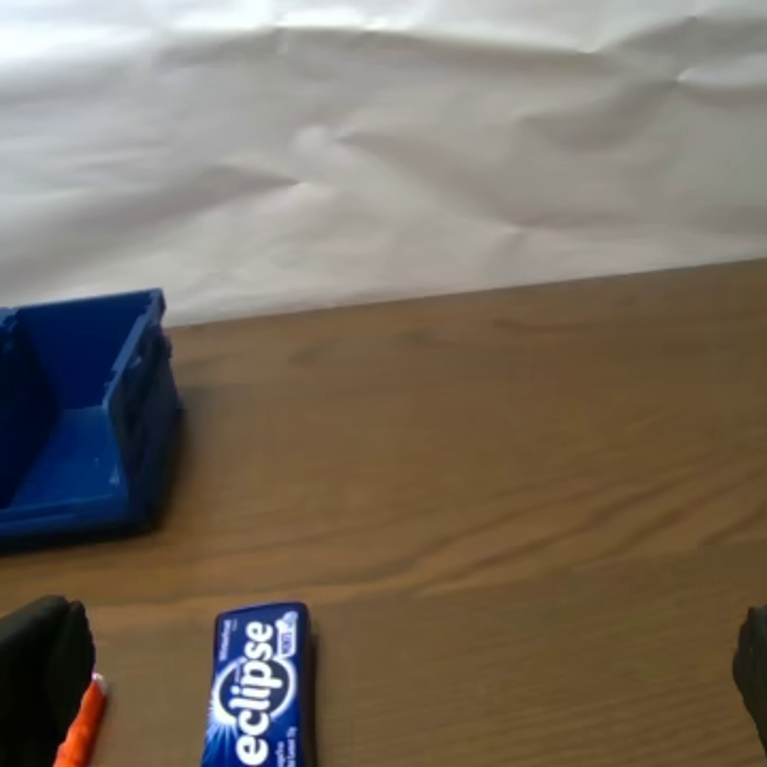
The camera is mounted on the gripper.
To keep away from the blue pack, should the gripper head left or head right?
right
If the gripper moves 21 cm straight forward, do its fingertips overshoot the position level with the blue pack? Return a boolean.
true
